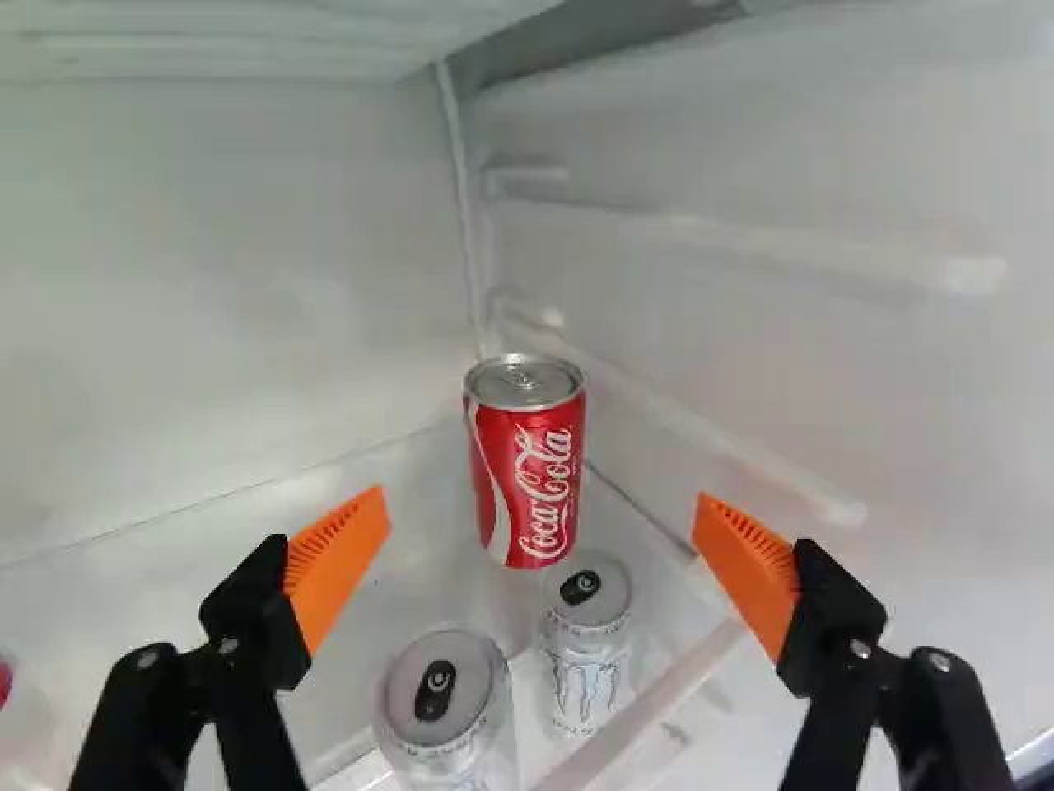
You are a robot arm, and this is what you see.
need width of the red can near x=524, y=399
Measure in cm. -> Somewhere near 5.1 cm.
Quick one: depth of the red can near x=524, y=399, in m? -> I'd say 0.164 m.
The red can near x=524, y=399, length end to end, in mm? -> Approximately 110 mm.
